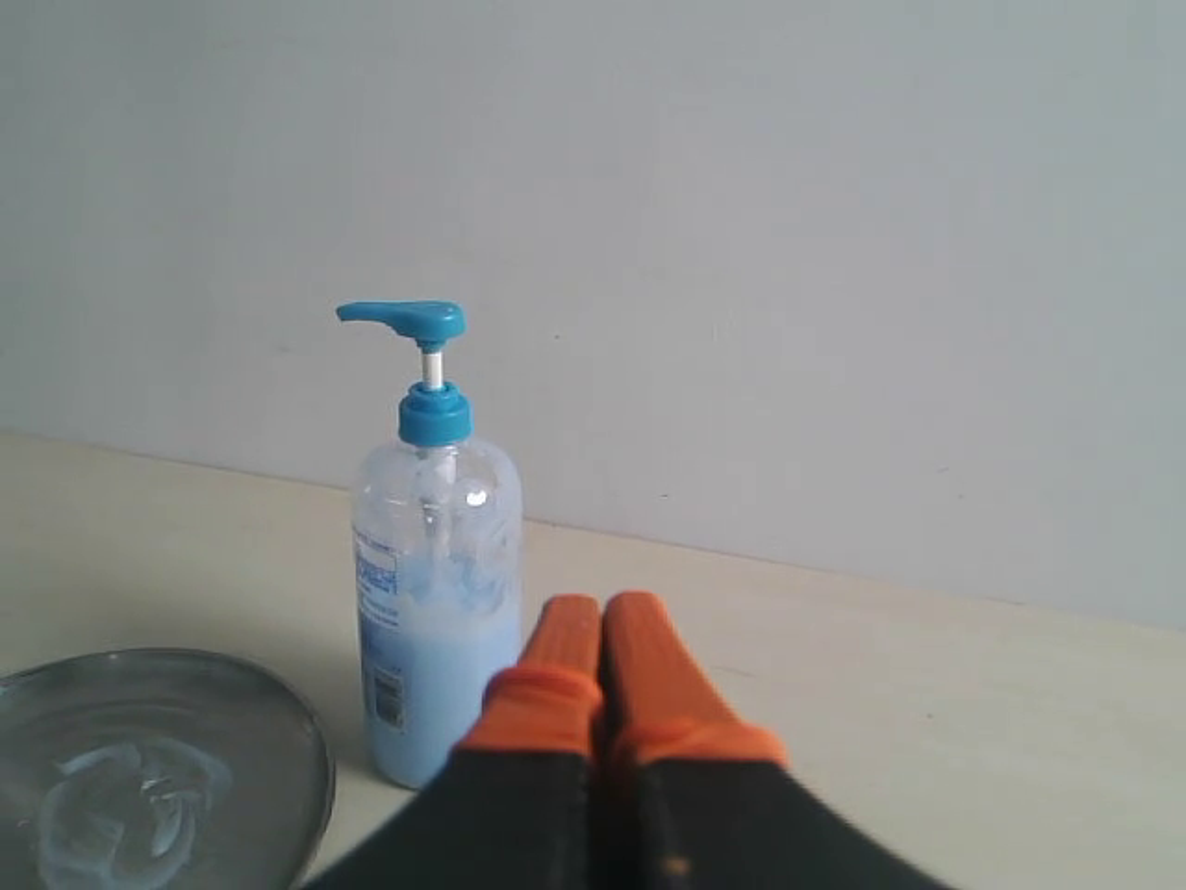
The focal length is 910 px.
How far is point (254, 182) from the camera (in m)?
0.691
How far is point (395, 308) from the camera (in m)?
0.424
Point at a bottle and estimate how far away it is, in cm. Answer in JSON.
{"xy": [434, 612], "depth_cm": 44.4}
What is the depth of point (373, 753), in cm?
50.0
